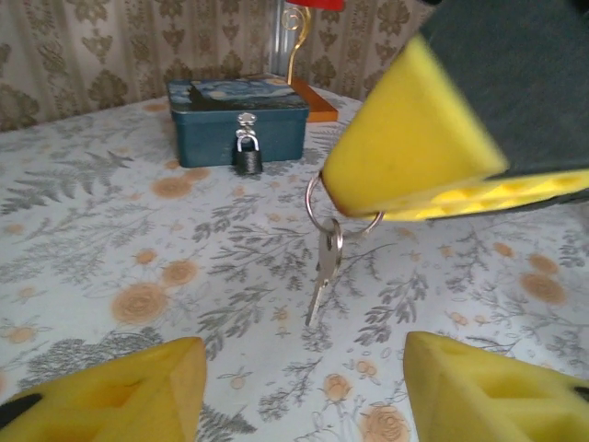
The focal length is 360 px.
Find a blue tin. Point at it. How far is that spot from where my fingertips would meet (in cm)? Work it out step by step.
Where the fingertips would meet: pixel (304, 352), depth ≈ 9.4 cm
Blue tin: pixel (207, 106), depth ≈ 43.2 cm
Ahead = object depth - fingertip depth = 43.2 - 9.4 = 33.8 cm
Right of the fingertips ≈ -11.1 cm
Down from the fingertips ≈ -17.3 cm
Distance = sqrt(ahead^2 + right^2 + down^2) = sqrt(33.8^2 + (-11.1)^2 + (-17.3)^2) = 39.6 cm
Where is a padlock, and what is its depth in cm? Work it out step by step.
Pixel: (248, 160)
Edge pixels: (249, 133), (249, 174)
Size in the image = 174 - 133 = 41 px
True size ≈ 5.2 cm
Distance from the camera = focal length * true size / size in the image = 360 * 5.2 / 41 = 45.7 cm
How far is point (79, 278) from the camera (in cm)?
29.4
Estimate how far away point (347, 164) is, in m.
0.09
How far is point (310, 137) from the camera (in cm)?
57.1
